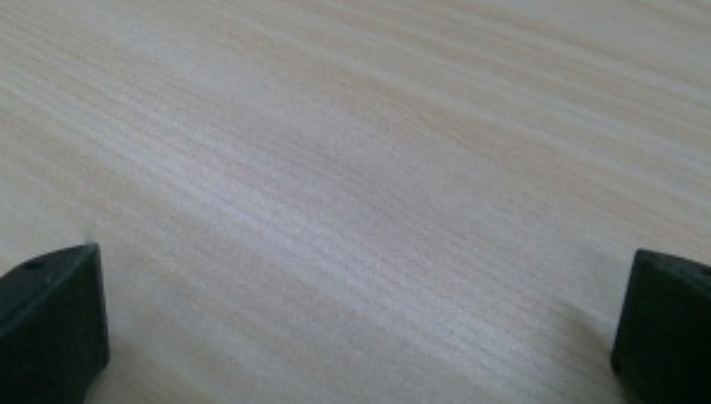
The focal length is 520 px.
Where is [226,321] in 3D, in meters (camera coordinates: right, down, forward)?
(-0.025, 0.023, 0.100)

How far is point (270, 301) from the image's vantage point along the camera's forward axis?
10.2 cm

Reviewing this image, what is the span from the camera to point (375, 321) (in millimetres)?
102

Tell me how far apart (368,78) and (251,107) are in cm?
3.0

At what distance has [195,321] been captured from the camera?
0.326 ft

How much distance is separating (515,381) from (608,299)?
27mm

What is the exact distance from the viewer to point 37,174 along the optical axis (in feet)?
0.364

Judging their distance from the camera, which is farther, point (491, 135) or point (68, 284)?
point (491, 135)

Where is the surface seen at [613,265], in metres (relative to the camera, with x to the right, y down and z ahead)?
(0.053, 0.013, 0.113)

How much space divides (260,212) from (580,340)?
0.226 ft

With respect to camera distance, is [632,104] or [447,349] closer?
[447,349]

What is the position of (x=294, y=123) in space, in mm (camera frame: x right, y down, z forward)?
(-15, -18, 123)

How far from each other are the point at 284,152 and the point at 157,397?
0.058 metres

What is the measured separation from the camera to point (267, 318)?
0.101 meters

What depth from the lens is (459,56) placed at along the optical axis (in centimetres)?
13.7

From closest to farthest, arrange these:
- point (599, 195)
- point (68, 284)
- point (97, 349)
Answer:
point (68, 284)
point (97, 349)
point (599, 195)

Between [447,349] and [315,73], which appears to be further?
[315,73]

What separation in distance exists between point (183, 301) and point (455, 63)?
8.7cm

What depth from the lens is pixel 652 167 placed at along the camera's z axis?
4.91 inches

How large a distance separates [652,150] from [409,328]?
0.237 feet

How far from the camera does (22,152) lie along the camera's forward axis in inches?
4.46

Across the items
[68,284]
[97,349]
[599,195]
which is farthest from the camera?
[599,195]

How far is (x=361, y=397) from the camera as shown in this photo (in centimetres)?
9.5
